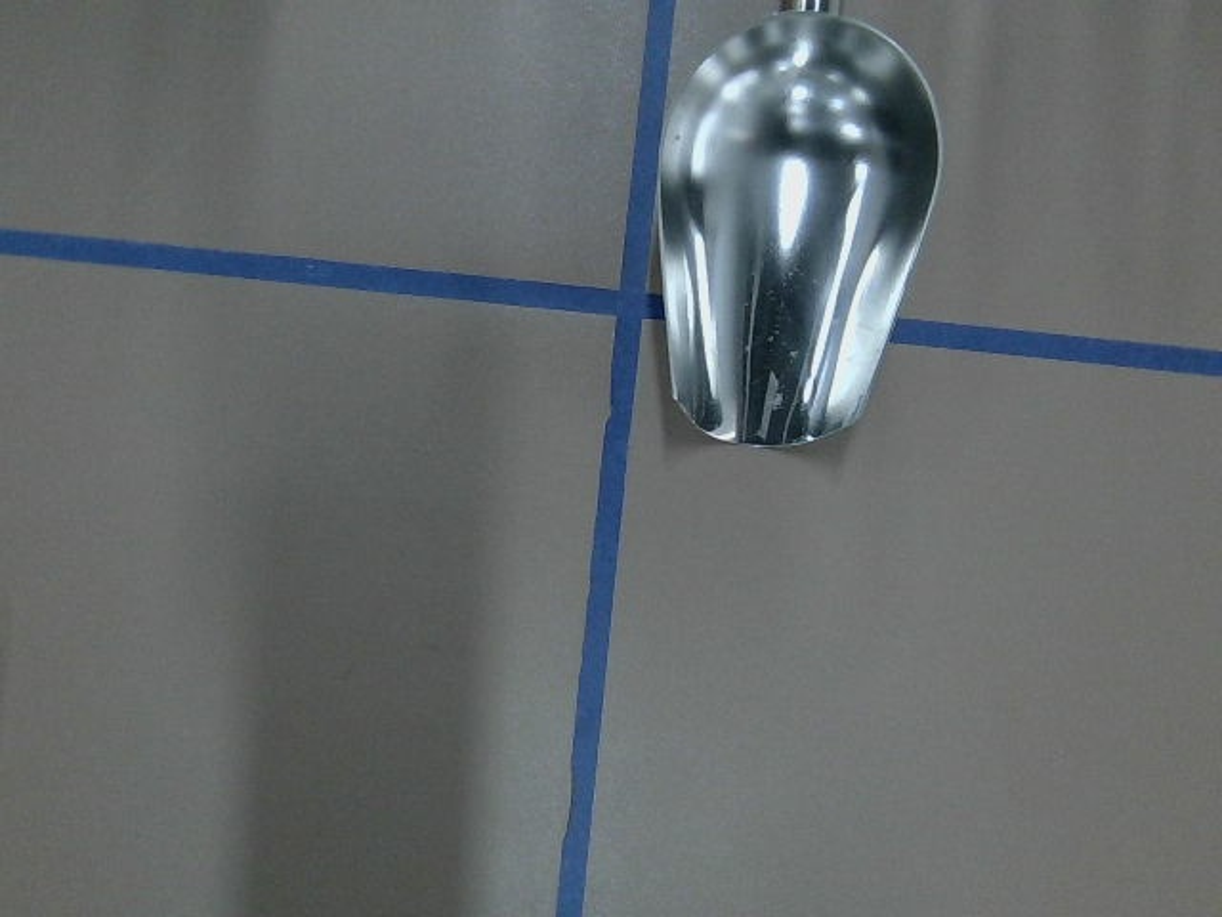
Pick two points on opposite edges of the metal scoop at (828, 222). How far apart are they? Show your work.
True size ~ 9.1 cm
Opposite edges: (661, 222), (925, 222)
Size in pixels = 925 - 661 = 264 px
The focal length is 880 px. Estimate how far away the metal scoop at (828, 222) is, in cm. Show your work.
Distance from the camera = focal length * true size / size in pixels = 880 * 9.1 / 264 = 30.3 cm
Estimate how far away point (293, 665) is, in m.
0.34
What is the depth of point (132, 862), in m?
0.34
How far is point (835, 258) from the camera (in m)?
0.31
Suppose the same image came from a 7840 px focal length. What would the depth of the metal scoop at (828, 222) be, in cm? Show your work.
Distance from the camera = focal length * true size / size in pixels = 7840 * 9.1 / 264 = 270.2 cm
